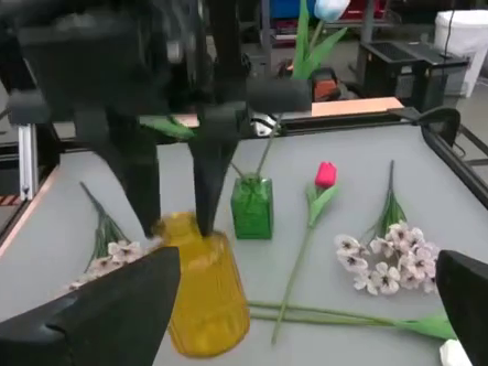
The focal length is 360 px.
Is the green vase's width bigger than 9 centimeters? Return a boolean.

False

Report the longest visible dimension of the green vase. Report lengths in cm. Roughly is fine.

About 9 centimeters

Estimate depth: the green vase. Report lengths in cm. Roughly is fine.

About 46 centimeters

